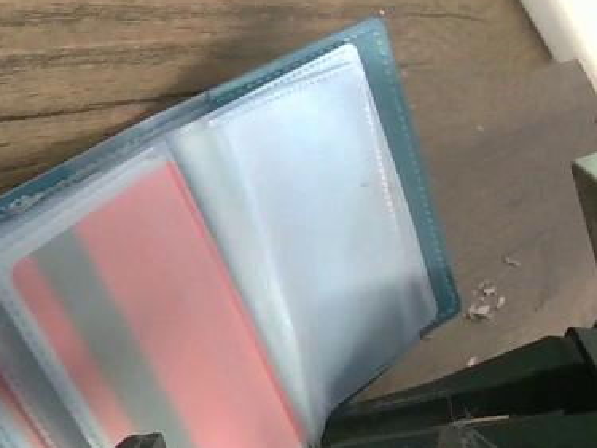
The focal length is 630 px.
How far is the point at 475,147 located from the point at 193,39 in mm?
165

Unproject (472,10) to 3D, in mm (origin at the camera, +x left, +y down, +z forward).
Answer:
(-84, -103, 304)

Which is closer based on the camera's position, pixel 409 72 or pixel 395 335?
pixel 395 335

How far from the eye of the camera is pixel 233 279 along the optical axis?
0.152 metres

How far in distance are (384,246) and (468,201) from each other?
120 mm

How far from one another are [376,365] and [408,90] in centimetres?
11.8

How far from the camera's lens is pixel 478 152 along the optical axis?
29.5cm

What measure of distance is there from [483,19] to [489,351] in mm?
162

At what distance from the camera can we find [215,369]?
143 mm

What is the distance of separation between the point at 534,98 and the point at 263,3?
0.215 meters

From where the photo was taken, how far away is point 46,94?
0.454 feet

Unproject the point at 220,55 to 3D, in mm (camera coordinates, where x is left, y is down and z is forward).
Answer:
(22, -48, 178)

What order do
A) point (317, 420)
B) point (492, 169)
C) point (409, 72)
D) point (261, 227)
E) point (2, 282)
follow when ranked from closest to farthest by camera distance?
point (2, 282) → point (261, 227) → point (317, 420) → point (409, 72) → point (492, 169)

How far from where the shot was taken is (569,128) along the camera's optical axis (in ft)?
1.287

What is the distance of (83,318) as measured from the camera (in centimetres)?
11.5

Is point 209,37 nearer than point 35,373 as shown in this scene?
No

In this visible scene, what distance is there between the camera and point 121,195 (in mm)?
130

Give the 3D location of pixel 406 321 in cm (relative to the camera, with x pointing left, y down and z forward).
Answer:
(-3.3, 2.9, 18.7)

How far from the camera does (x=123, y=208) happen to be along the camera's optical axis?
0.424 ft

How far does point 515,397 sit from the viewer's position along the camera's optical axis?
18.1 cm

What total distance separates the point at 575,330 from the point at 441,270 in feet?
0.154

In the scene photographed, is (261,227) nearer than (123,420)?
No

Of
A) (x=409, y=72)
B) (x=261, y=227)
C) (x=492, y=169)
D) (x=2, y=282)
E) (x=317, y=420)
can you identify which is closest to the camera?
(x=2, y=282)
